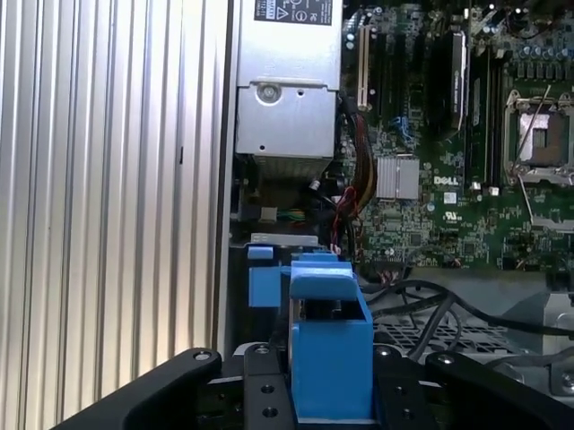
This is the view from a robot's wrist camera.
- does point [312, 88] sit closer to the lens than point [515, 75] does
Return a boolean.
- True
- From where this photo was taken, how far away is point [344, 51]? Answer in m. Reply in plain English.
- Point [344, 51] sits 0.366m from the camera.
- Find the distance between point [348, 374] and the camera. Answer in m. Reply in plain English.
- Point [348, 374] sits 0.105m from the camera.
